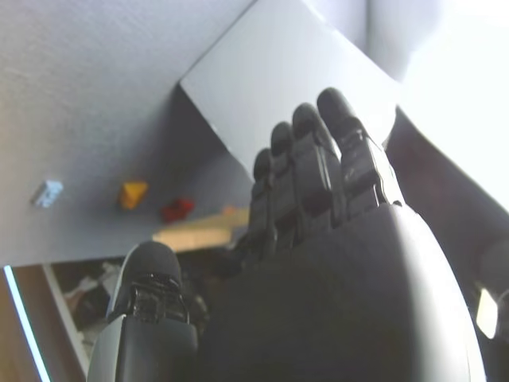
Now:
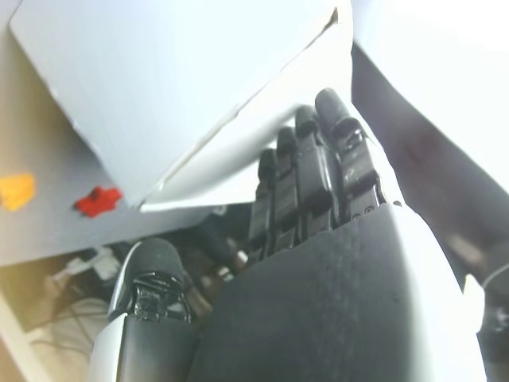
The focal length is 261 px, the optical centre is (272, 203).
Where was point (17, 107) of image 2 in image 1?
[160, 133]
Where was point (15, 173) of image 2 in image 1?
[137, 180]
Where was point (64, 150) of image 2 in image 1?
[171, 167]
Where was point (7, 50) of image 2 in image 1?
[171, 97]
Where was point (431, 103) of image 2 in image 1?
[446, 144]
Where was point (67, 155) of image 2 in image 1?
[172, 171]
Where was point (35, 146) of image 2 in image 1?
[157, 161]
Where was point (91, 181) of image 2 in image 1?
[177, 194]
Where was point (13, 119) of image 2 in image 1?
[154, 141]
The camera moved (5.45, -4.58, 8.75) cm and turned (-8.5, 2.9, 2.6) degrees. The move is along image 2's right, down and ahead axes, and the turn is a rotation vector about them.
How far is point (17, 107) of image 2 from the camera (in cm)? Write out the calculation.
Match in image 1: (160, 133)
Lens distortion: too large to triangulate
Depth by eye ≈ 21.3 cm
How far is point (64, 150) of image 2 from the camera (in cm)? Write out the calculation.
Match in image 1: (171, 167)
Lens distortion: small
Without the rotation = (171, 167) rotated by (8.5, -2.9, -2.6) degrees = (149, 130)
Disparity in x = 149 - 64 = 85 px
Pixels from centre = 149 - 272 = -123 px
Depth = (focal length * move right - pixels from centre * move ahead) / disparity = (261 * 5.45 - (-123) * 8.75) / 85 = (1422.45 - (-1076.25)) / 85 = 2498.7 / 85 = 29.4 cm
